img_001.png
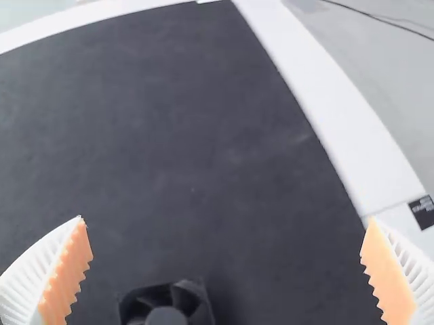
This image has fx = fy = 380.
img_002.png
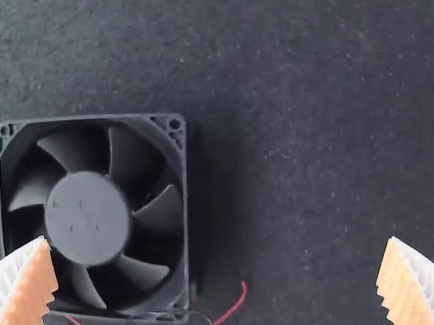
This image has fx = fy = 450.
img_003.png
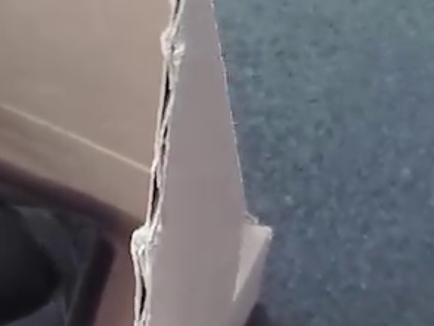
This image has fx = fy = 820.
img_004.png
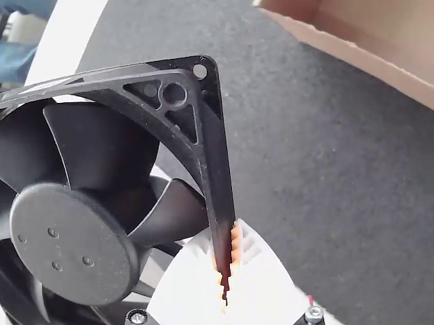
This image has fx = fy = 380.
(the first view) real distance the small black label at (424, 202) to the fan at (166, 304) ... 36 centimeters
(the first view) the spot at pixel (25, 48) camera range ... 72 centimeters
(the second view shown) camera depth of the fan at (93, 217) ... 19 centimeters
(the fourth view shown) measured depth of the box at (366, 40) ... 31 centimeters
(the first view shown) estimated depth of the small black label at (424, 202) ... 44 centimeters
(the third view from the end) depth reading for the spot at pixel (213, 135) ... 22 centimeters
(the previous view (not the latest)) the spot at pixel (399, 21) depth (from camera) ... 31 centimeters
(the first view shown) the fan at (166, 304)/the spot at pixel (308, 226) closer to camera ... the fan at (166, 304)
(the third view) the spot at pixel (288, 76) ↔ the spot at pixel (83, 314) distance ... 12 centimeters
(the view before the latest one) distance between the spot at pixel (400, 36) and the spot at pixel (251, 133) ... 7 centimeters
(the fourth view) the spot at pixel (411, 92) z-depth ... 27 centimeters
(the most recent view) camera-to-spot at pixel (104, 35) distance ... 55 centimeters
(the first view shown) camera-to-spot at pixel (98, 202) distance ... 45 centimeters
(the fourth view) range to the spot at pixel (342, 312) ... 32 centimeters
